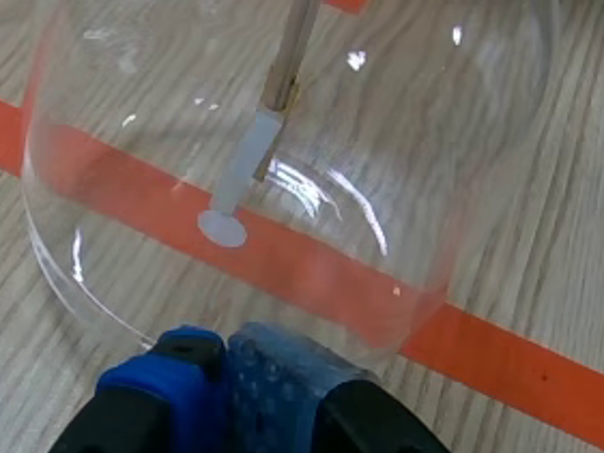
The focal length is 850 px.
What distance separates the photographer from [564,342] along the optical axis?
21.3cm

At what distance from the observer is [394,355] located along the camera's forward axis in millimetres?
197

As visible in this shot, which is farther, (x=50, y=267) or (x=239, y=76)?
(x=239, y=76)

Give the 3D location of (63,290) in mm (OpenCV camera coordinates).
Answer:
(-52, 14, 181)

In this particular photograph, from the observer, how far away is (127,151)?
0.212m

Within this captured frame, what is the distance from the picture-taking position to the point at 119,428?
0.092 meters

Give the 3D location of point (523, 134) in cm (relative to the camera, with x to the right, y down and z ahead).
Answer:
(6.1, -2.5, 25.7)

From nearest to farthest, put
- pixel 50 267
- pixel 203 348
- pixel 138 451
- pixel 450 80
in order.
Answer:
pixel 138 451 → pixel 203 348 → pixel 50 267 → pixel 450 80

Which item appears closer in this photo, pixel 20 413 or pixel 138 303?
pixel 20 413

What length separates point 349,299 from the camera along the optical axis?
0.202 metres

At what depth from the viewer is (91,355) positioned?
175 mm

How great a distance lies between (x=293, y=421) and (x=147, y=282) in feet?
0.311

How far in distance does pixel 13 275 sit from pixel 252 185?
0.064 m

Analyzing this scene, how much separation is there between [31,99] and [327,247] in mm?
85

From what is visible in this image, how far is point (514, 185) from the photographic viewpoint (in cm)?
24.3

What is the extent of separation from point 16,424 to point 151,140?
0.084 metres

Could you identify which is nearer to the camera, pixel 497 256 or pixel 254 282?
pixel 254 282

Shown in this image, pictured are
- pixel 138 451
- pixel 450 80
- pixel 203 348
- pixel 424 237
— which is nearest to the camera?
pixel 138 451

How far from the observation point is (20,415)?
16.2cm

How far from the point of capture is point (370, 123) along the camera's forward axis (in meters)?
0.243

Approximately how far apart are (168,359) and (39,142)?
0.114 m

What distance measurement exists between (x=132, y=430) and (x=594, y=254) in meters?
0.171

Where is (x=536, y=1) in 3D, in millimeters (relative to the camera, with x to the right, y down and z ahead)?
(74, -72, 300)
